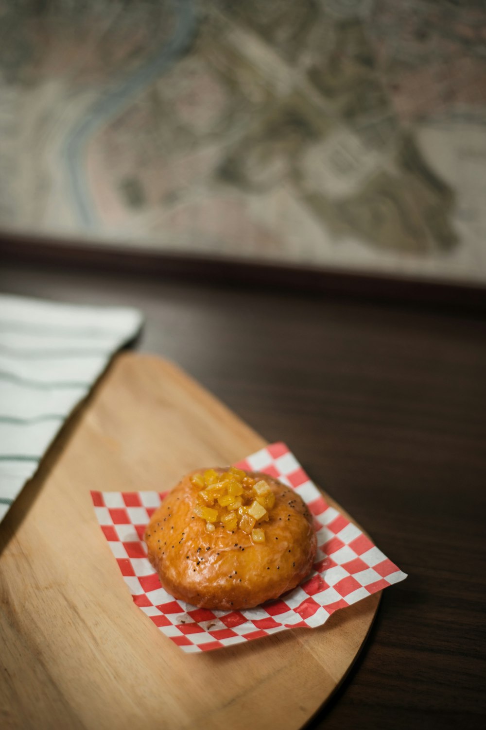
distance camera to the brown pastry: 52 cm
the brown pastry grasp width: 9 cm
the candied lemon topping at (233,501) measured width: 5 cm
estimated depth of the checkered paper liner: 52 cm
3D distance between the checkered paper liner at (293,609) and the brown pastry at (231,538): 5 cm
